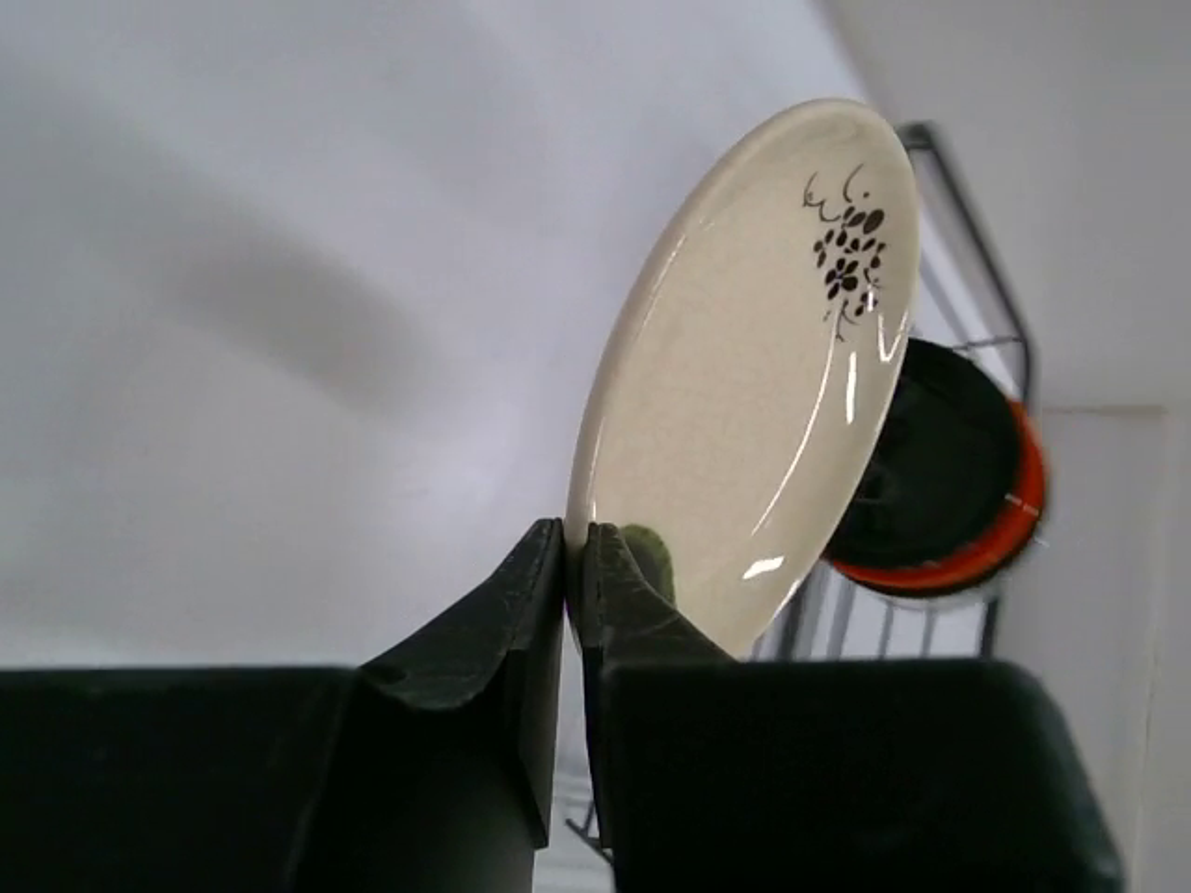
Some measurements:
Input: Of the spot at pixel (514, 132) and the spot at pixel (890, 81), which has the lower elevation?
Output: spot at pixel (514, 132)
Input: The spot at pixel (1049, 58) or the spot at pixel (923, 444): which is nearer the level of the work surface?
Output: spot at pixel (923, 444)
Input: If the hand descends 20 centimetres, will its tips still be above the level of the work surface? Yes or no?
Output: No.
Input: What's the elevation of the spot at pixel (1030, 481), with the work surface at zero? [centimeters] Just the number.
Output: 14.2
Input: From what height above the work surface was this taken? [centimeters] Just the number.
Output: 25.1
